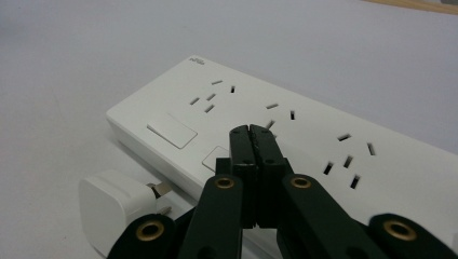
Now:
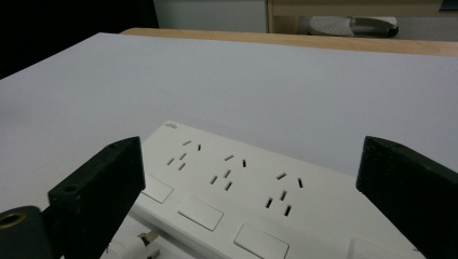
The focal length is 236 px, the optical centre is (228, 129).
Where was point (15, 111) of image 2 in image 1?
[13, 30]
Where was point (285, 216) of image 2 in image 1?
[352, 188]
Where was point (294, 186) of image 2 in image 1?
[362, 152]
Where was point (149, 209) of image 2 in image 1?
[163, 154]
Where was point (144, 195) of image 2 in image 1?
[157, 136]
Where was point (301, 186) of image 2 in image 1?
[373, 153]
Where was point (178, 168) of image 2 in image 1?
[205, 110]
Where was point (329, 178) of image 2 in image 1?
[413, 149]
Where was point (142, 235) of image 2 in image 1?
[151, 185]
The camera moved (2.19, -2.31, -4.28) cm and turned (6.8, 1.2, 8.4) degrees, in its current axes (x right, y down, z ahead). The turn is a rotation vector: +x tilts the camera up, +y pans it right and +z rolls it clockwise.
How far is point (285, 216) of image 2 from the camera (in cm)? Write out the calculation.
Match in image 1: (352, 188)
Lens distortion: small
Corrected for the turn = (352, 188) rotated by (-6.8, -1.2, -8.4) degrees = (359, 199)
Parallax in x = 359 − 285 = 74 px
Pixels from centre = 359 − 228 = 131 px
Depth = (focal length × move right − pixels from centre × move ahead) ÷ parallax = (236 × 2.19 − 131 × (-4.28)) ÷ 74 = (516.84 − (-560.68)) ÷ 74 = 1077.52 ÷ 74 = 14.6 cm
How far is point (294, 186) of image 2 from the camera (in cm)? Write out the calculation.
Match in image 1: (362, 152)
Lens distortion: small
Corrected for the turn = (362, 152) rotated by (-6.8, -1.2, -8.4) degrees = (361, 160)
Parallax in x = 361 − 294 = 67 px
Pixels from centre = 361 − 228 = 133 px
Depth = (focal length × move right − pixels from centre × move ahead) ÷ parallax = (236 × 2.19 − 133 × (-4.28)) ÷ 67 = (516.84 − (-569.24)) ÷ 67 = 1086.08 ÷ 67 = 16.2 cm
